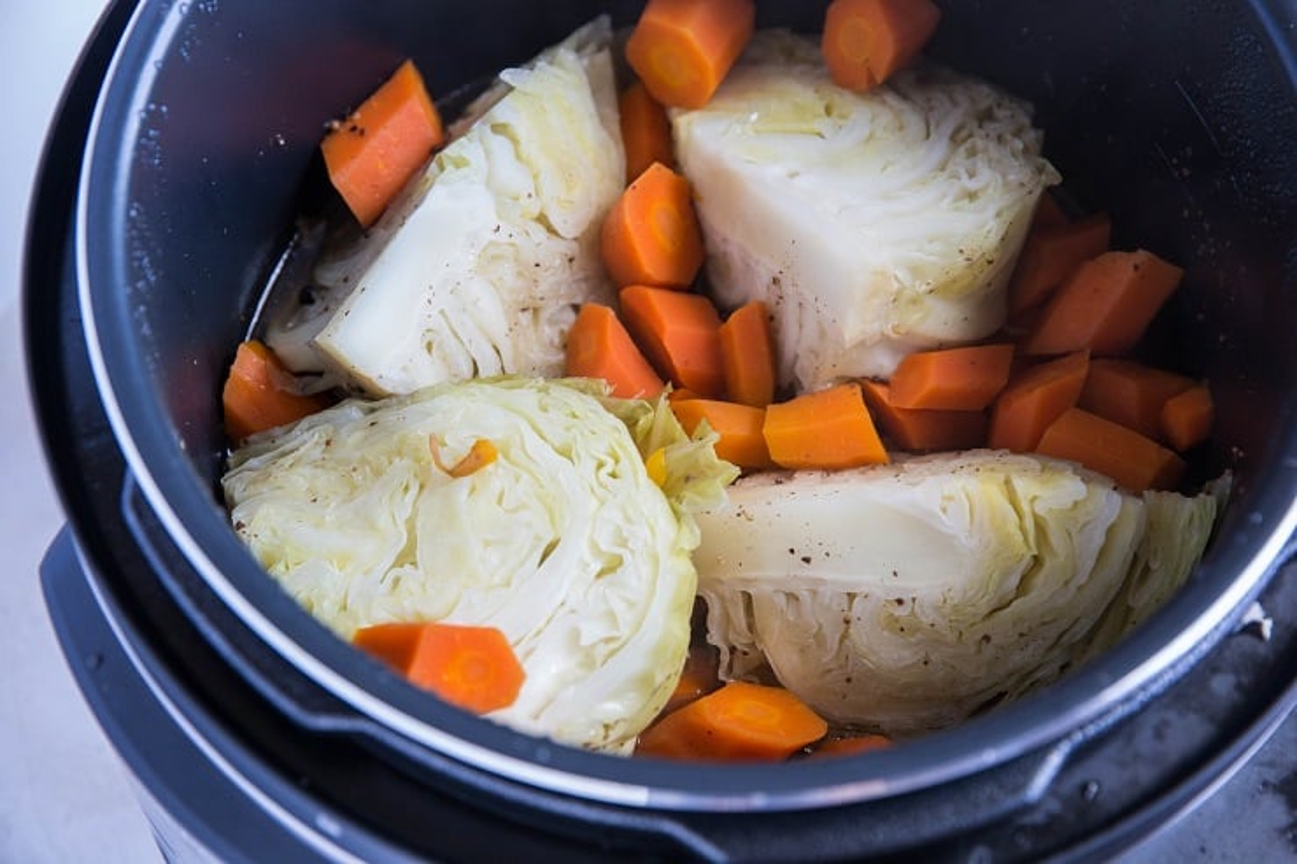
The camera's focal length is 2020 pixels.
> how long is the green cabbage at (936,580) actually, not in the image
about 113 mm
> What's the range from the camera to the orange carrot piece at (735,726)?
about 446 mm
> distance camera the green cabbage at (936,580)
about 450 mm
